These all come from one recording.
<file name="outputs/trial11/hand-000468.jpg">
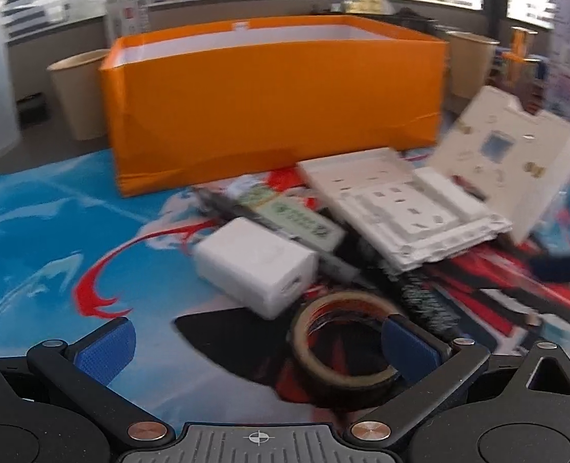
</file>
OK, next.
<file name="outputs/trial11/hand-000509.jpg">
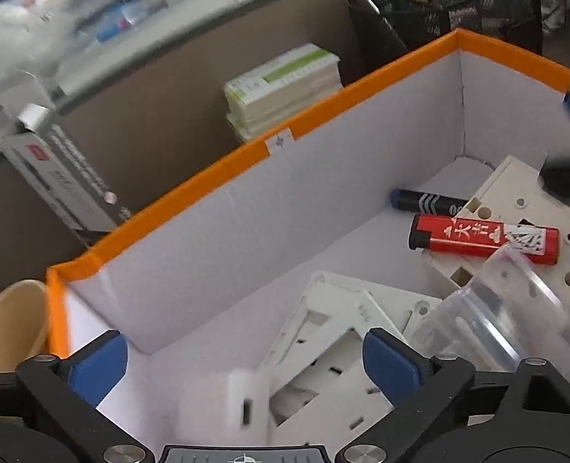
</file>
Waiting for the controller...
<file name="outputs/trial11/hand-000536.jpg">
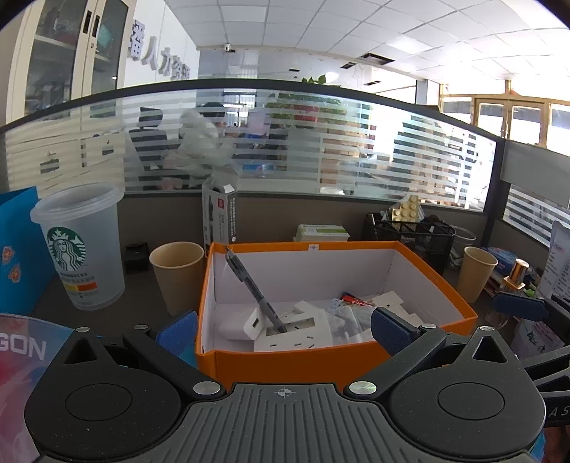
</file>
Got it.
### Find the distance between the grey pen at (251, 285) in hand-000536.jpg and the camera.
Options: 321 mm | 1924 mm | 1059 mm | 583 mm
321 mm

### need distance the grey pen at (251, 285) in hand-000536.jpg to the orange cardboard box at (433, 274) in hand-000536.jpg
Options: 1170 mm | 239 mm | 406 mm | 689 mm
239 mm

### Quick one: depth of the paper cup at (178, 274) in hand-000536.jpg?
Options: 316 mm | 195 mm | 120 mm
316 mm

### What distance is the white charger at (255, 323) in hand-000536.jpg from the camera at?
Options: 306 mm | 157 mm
306 mm

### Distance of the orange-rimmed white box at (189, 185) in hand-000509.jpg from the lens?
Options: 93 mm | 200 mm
200 mm

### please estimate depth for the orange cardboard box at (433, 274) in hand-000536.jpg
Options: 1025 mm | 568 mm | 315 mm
315 mm

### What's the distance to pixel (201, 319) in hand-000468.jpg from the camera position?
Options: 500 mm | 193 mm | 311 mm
193 mm

